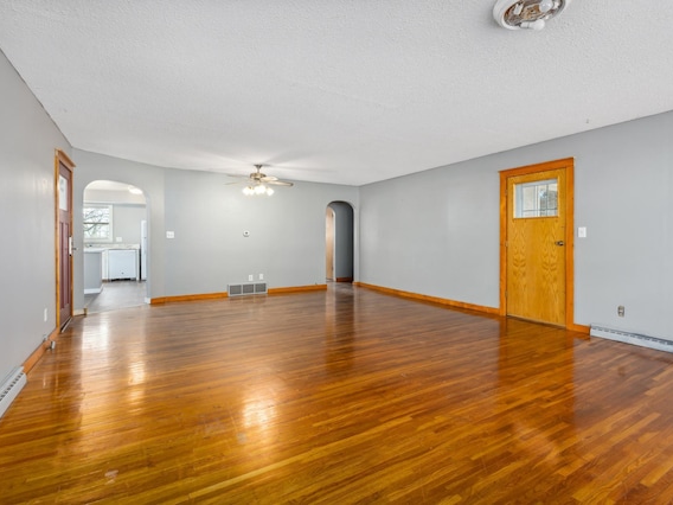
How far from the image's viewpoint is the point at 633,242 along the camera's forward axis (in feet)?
12.8

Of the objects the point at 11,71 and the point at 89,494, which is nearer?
the point at 89,494

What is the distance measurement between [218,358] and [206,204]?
4.24 m

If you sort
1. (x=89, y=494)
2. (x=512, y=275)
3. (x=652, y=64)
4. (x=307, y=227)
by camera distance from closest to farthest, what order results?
(x=89, y=494) < (x=652, y=64) < (x=512, y=275) < (x=307, y=227)

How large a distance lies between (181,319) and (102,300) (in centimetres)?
254

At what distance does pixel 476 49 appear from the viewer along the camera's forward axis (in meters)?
2.44

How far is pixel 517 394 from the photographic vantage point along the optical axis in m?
2.58

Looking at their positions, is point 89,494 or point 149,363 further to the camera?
point 149,363

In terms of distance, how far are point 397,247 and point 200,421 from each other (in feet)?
19.1

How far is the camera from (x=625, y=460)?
5.88 feet

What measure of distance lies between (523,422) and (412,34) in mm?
2495

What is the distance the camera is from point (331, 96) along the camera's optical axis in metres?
3.29

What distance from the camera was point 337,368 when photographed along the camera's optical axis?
3153 millimetres

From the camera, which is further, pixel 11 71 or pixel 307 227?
pixel 307 227

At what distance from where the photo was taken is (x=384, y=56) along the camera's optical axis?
255 centimetres

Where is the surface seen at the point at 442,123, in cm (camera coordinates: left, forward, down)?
(-119, 402, -144)

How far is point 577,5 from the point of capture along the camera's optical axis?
6.48 feet

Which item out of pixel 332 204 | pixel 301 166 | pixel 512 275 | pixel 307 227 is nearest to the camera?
pixel 512 275

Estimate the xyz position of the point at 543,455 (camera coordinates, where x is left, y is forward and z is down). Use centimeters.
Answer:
(-106, 183, 104)

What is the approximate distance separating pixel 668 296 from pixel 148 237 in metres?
7.26

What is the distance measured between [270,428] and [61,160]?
418 centimetres

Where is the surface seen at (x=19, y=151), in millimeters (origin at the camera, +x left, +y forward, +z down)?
(2523, 2965, -808)

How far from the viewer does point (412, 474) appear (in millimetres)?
1706
